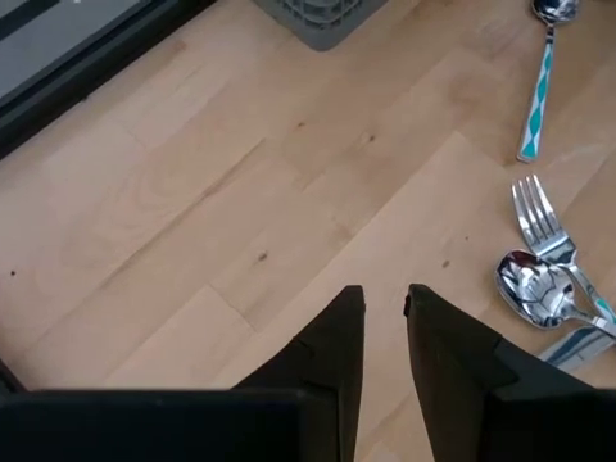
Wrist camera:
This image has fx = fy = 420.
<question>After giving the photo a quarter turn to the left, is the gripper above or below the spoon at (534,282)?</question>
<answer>below</answer>
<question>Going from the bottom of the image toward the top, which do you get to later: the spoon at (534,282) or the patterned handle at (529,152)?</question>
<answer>the patterned handle</answer>
